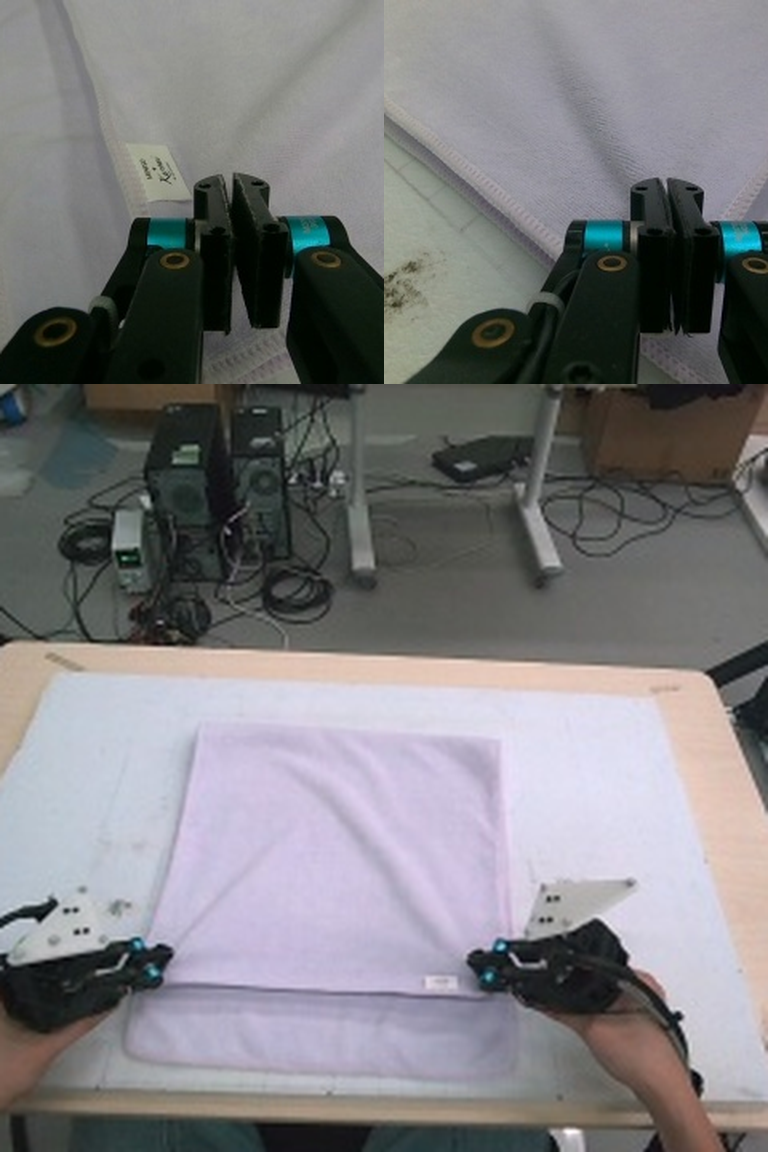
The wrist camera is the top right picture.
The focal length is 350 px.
How far is the towel at column 532, row 104 from me, looking through this camera?
A: 183 mm
B: 336 mm
A
From where the camera stands, is the spot at column 626, row 63 or the spot at column 540, row 230 closer?
A: the spot at column 626, row 63
B: the spot at column 540, row 230
B
How far does the spot at column 578, row 98 lie from the point of view of this shot?
A: 21 mm
B: 181 mm
C: 88 mm
D: 43 mm
B
